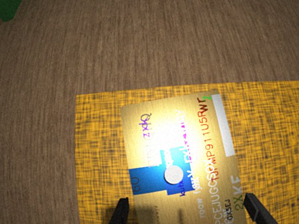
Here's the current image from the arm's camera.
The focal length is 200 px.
depth reading for the cap at pixel [173, 174] (cm): 37
depth reading for pixel [42, 203] (cm): 103
depth reading for pixel [249, 156] (cm): 40
